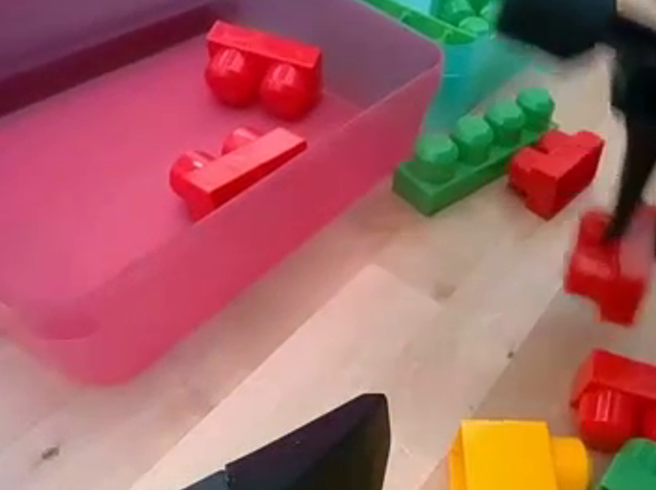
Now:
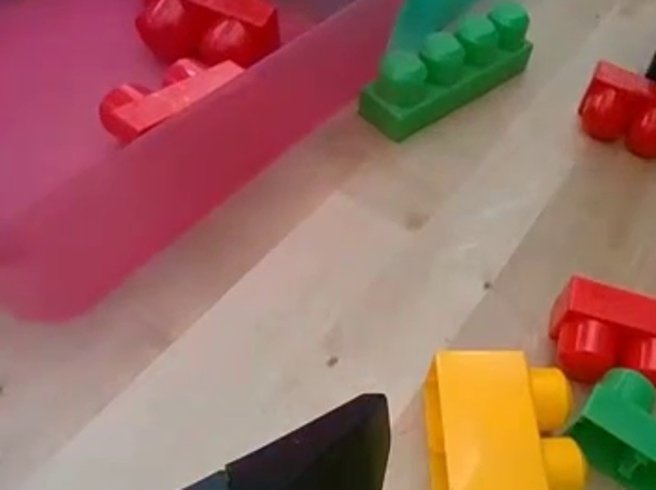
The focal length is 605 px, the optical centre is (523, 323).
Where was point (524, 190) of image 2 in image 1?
[547, 262]
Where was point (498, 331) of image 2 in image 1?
[521, 399]
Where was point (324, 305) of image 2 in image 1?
[356, 372]
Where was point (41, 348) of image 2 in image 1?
[95, 411]
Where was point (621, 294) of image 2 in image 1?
[640, 365]
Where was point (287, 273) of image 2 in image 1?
[322, 342]
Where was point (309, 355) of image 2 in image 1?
hidden
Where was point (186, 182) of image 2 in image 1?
[235, 258]
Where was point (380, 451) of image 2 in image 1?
on the gripper
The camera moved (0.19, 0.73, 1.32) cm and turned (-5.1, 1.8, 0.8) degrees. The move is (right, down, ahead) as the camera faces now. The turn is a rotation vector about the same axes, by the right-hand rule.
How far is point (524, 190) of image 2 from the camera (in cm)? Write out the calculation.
Same point in image 1: (547, 262)
Lens distortion: small
Without the rotation = (547, 262) rotated by (5.1, -1.8, -0.8) degrees = (527, 207)
Parallax in y = 207 − 190 = 17 px
Pixels from centre = 207 − 323 = -116 px
Depth = (focal length × move down − pixels from centre × move ahead) ÷ parallax = (605 × 0.73 − (-116) × 1.32) ÷ 17 = (441.65 − (-153.12)) ÷ 17 = 594.77 ÷ 17 = 35.0 cm
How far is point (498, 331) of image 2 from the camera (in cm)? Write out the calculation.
Same point in image 1: (521, 399)
Lens distortion: small
Without the rotation = (521, 399) rotated by (5.1, -1.8, -0.8) degrees = (503, 345)
Parallax in y = 345 − 331 = 14 px
Pixels from centre = 345 − 323 = 22 px
Depth = (focal length × move down − pixels from centre × move ahead) ÷ parallax = (605 × 0.73 − 22 × 1.32) ÷ 14 = (441.65 − 29.04) ÷ 14 = 412.61 ÷ 14 = 29.5 cm
